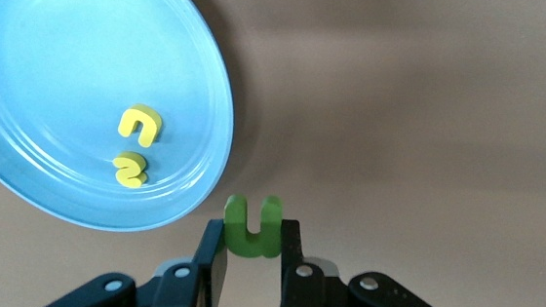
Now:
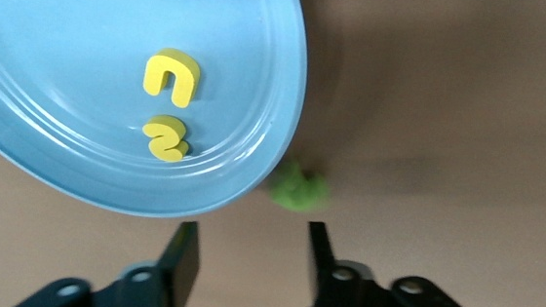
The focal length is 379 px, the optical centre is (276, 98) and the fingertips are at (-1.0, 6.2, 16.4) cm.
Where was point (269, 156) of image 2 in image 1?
[204, 188]
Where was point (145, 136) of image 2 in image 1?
[114, 167]
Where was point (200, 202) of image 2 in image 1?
[150, 220]
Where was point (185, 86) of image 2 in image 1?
[150, 132]
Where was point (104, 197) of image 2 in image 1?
[73, 213]
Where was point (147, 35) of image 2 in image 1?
[124, 93]
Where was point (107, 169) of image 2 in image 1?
[78, 191]
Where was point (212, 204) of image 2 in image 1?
[159, 222]
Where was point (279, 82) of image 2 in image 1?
[216, 135]
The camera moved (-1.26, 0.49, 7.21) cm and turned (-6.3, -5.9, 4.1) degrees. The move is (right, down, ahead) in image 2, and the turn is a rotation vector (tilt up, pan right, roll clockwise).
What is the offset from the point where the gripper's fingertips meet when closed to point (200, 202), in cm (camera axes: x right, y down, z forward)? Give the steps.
Match in image 1: (150, 220)
Lens distortion: small
Corrected for the turn = (150, 220) rotated by (6.3, 5.9, -4.1) degrees = (202, 180)
Parallax in y = 180 − 202 = -22 px
Pixels from centre = 180 − 98 = 82 px
Depth = (focal length × move down − pixels from centre × move ahead) / parallax = (379 × 0.49 − 82 × 7.21) / (-22) = (185.71 − 591.22) / (-22) = -405.51 / (-22) = 18.4 cm
Right of the camera = (x − centre x) × depth / focal length = (200 − 276) × 18.4 / 379 = -3.7 cm
Down from the camera = (y − centre y) × depth / focal length = (202 − 98) × 18.4 / 379 = 5.0 cm
Offset = (right, down, depth) − fingertips = (-3.7, 5.0, 18.4) − (-1.0, 6.2, 16.4) = (-2.7, -1.2, 2.0) cm
If I closed now, would that point be between the fingertips? no
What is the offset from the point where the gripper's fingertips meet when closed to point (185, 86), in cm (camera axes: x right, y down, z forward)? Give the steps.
Match in image 1: (150, 132)
Lens distortion: small
Corrected for the turn = (150, 132) rotated by (6.3, 5.9, -4.1) degrees = (194, 97)
Parallax in y = 97 − 86 = 11 px
Pixels from centre = 97 − 98 = -1 px
Depth = (focal length × move down − pixels from centre × move ahead) / parallax = (379 × 0.49 − (-1) × 7.21) / 11 = (185.71 − (-7.21)) / 11 = 192.92 / 11 = 17.5 cm
Right of the camera = (x − centre x) × depth / focal length = (185 − 276) × 17.5 / 379 = -4.2 cm
Down from the camera = (y − centre y) × depth / focal length = (86 − 98) × 17.5 / 379 = -0.6 cm
Offset = (right, down, depth) − fingertips = (-4.2, -0.6, 17.5) − (-1.0, 6.2, 16.4) = (-3.2, -6.8, 1.1) cm
If I closed now, would that point be between the fingertips? no
